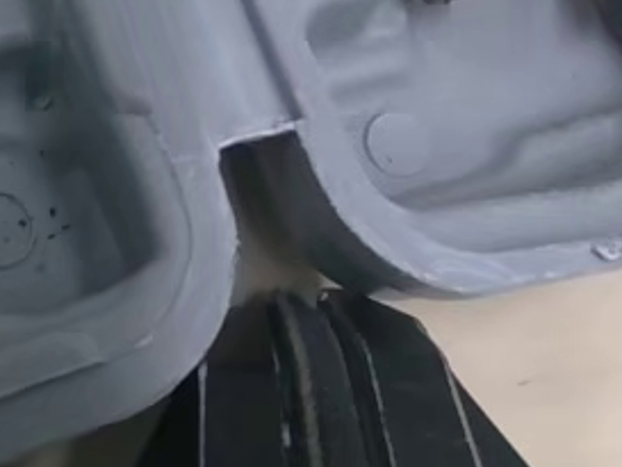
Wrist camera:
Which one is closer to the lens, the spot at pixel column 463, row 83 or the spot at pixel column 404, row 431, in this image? spot at pixel column 404, row 431
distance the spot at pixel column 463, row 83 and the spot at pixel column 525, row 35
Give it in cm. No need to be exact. 1
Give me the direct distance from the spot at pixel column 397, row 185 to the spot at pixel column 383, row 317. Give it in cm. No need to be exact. 2
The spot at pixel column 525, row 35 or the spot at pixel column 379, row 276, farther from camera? spot at pixel column 525, row 35
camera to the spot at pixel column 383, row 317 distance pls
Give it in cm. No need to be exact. 8
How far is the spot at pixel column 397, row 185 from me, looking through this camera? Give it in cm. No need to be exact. 10
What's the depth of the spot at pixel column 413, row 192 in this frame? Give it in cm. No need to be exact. 10
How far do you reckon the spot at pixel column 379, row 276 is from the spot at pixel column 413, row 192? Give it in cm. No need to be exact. 2
